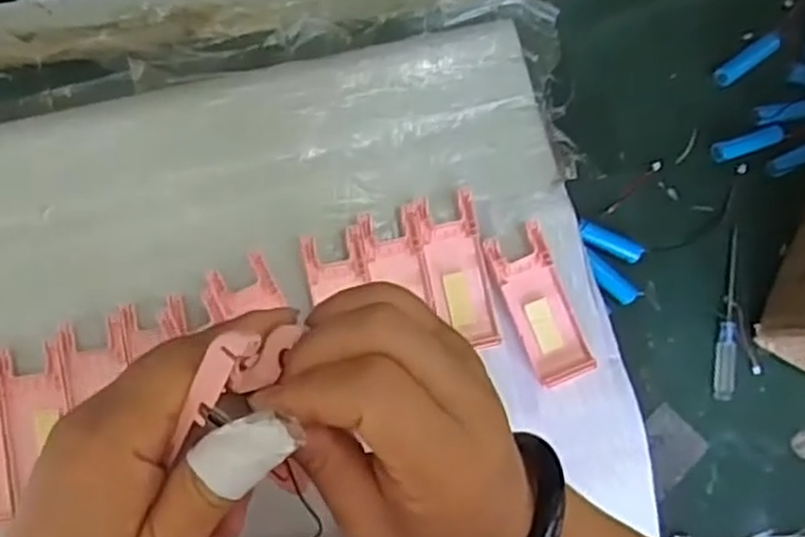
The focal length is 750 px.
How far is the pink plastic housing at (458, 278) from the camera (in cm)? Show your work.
Edges: (457, 190), (489, 346)
True size ≈ 10.4 cm
Apparent size = √((489 - 457)² + (346 - 190)²) = 159 px
Distance = focal length × true size / apparent size = 750 × 10.4 / 159 = 49.1 cm
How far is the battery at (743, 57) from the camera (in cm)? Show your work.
Edges: (715, 82), (780, 35)
True size ≈ 5.7 cm
Apparent size = √((780 - 715)² + (82 - 35)²) = 80 px
Distance = focal length × true size / apparent size = 750 × 5.7 / 80 = 53.4 cm
